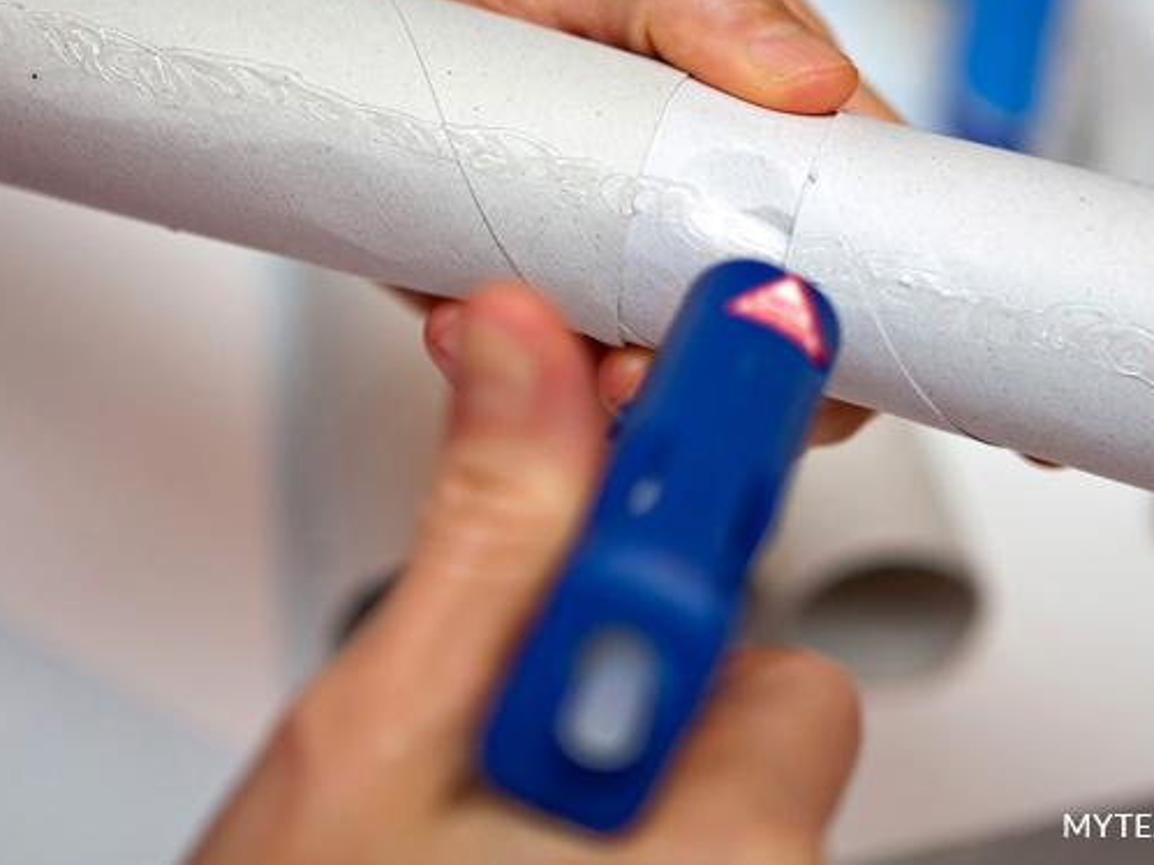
How wide is the blue glue gun at pixel (662, 549), for grasping purposes?
Answer:
2.5 centimeters.
